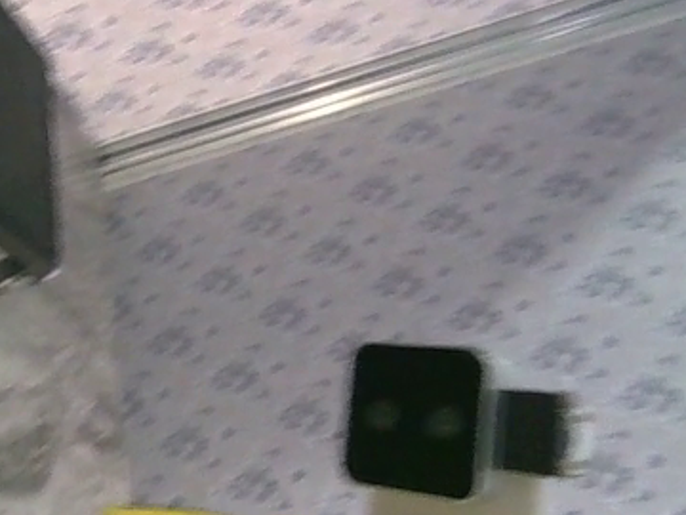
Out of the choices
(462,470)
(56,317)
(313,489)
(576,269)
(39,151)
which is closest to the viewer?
(462,470)

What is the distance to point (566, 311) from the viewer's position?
2.540 ft

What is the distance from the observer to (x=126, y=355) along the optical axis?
821mm

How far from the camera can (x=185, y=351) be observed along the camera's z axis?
81.3 cm

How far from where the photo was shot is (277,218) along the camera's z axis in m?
0.864

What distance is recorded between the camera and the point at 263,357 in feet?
2.621

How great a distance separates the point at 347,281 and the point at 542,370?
217 millimetres

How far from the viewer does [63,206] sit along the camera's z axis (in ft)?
2.273

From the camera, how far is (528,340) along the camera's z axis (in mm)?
767

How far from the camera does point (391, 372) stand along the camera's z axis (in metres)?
0.218

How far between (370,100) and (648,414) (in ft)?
1.472

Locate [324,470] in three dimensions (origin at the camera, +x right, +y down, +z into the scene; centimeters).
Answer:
(-1.9, 21.2, 74.2)

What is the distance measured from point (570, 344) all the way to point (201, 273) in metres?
0.400

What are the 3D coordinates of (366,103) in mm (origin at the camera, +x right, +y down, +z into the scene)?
(26, -181, 899)

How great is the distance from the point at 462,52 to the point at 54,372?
578 millimetres

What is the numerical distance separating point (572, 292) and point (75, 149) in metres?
0.532

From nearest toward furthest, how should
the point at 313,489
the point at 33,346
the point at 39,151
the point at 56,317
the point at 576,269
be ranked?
1. the point at 39,151
2. the point at 33,346
3. the point at 56,317
4. the point at 313,489
5. the point at 576,269

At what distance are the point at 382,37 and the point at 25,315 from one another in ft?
1.673

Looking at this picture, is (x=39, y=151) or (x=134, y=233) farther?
(x=134, y=233)

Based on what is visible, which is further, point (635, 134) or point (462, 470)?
point (635, 134)

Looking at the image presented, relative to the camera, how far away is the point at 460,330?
0.782 metres

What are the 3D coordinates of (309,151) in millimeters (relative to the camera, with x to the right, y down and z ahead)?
(-41, -125, 892)

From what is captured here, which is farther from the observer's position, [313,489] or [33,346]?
[313,489]
